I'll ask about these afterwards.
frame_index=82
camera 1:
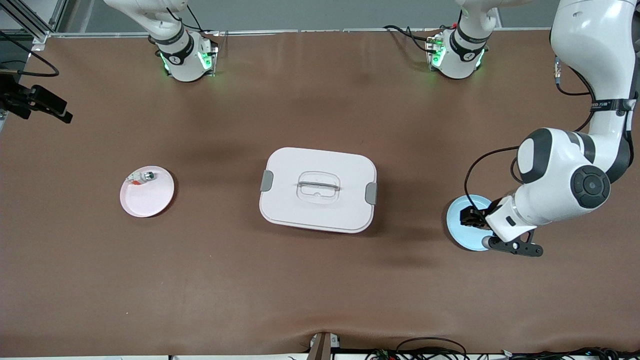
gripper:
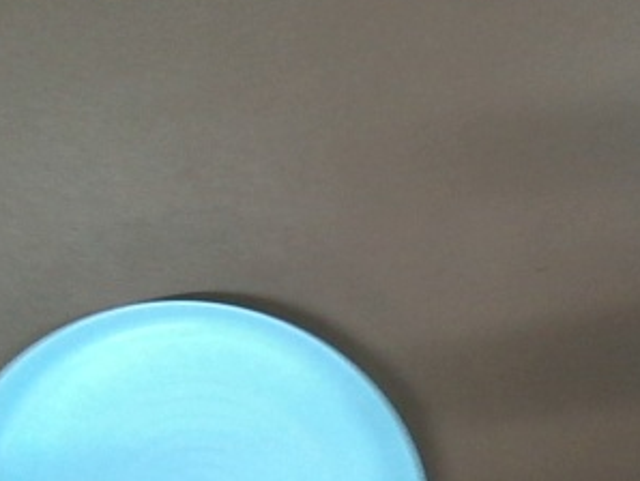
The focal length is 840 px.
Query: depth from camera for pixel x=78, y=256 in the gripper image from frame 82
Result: 340 mm
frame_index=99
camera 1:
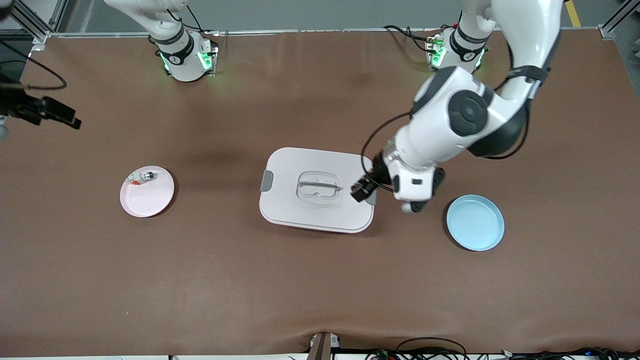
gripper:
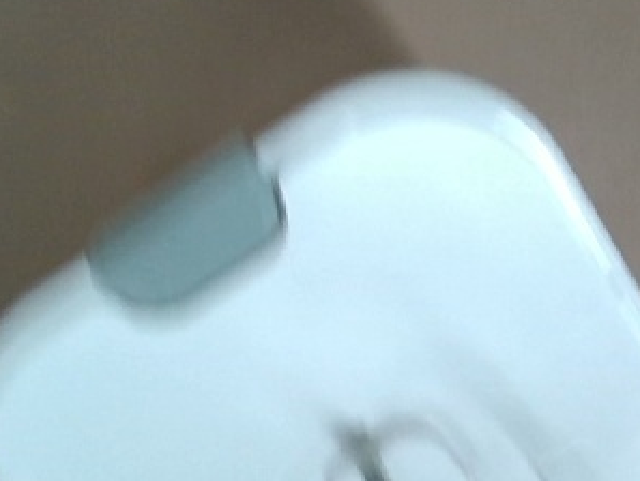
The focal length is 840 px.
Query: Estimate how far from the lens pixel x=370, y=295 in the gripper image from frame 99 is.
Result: 298 mm
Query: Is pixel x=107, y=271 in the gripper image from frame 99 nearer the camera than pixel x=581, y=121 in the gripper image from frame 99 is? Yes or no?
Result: yes
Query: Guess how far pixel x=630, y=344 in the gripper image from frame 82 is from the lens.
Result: 328 mm
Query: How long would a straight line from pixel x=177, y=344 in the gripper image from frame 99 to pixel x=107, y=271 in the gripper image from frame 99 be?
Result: 34 mm
